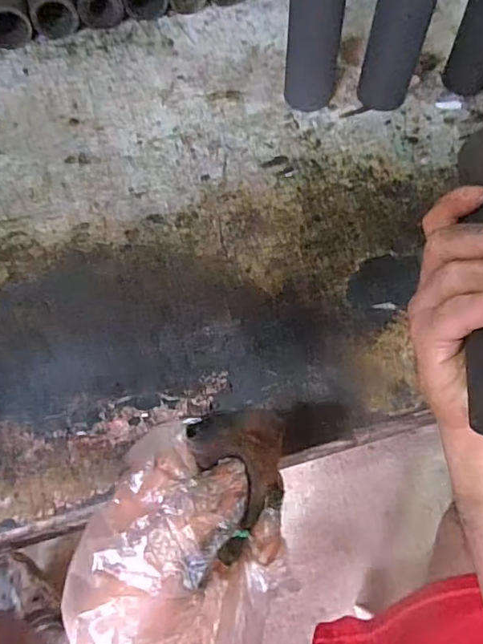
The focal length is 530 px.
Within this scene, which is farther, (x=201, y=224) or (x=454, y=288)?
(x=201, y=224)

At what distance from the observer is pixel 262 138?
577mm

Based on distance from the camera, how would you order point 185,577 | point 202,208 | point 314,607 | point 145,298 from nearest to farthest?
point 185,577
point 145,298
point 202,208
point 314,607

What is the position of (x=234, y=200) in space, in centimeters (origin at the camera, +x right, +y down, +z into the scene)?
(-0.7, -12.5, 53.9)

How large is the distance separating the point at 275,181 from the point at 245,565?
0.38 meters

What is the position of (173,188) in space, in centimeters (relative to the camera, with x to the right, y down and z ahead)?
(-7.0, -13.8, 54.3)

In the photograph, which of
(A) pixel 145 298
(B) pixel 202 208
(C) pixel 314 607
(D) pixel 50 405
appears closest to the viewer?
(D) pixel 50 405

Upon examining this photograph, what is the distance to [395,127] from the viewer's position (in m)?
0.58

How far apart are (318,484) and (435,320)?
0.71 metres

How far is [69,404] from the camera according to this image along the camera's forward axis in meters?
0.44

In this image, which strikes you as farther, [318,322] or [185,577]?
[318,322]

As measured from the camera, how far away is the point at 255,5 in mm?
672

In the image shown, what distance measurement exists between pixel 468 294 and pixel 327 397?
20.1 centimetres

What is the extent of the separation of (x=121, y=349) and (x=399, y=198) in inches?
12.35

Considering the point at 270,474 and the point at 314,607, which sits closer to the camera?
the point at 270,474

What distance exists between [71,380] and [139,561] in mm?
228

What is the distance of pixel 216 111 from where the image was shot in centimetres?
59.4

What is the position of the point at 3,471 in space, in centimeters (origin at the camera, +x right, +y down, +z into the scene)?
(-18.1, 11.4, 41.1)

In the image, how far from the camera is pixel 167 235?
517mm

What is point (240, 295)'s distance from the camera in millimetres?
488

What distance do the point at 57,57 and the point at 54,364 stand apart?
40.5 cm

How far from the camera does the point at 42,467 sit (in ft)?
1.36

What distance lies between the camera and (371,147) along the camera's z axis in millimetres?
565
